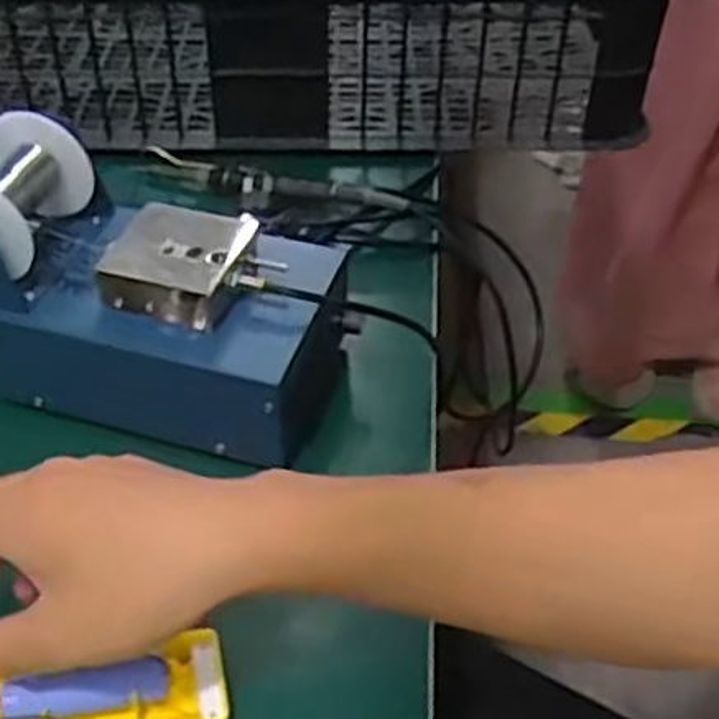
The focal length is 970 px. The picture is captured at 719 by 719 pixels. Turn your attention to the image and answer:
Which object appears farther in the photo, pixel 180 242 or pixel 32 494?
pixel 180 242

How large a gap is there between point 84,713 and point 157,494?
0.106 metres

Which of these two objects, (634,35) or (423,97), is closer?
(634,35)

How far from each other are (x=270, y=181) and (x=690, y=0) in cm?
73.3

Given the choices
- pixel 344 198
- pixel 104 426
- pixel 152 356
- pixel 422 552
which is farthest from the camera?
pixel 344 198

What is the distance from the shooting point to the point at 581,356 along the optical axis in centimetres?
159.0

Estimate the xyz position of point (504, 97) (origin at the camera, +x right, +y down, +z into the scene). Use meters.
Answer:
(0.115, -0.207, 0.764)

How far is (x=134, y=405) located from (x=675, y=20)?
963 mm

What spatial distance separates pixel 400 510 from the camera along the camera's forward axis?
1.166 feet

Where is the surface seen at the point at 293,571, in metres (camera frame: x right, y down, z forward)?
(-0.024, 0.075, 0.349)

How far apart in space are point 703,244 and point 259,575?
1241 millimetres

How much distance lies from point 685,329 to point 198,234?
3.836 ft

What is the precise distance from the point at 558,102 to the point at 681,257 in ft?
2.499

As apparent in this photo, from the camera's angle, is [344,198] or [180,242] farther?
[344,198]

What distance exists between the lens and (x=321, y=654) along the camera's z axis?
1.451 ft

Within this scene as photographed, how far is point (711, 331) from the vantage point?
4.866 ft

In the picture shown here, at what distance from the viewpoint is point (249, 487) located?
363mm

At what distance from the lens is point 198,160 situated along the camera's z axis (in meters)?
0.713

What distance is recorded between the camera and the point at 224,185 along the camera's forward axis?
686 mm

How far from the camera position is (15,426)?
53.3cm

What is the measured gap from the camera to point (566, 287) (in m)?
1.527

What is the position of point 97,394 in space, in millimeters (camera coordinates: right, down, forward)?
(-139, 18, 512)

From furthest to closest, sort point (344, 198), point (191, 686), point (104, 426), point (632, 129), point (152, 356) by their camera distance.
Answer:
point (632, 129)
point (344, 198)
point (104, 426)
point (152, 356)
point (191, 686)
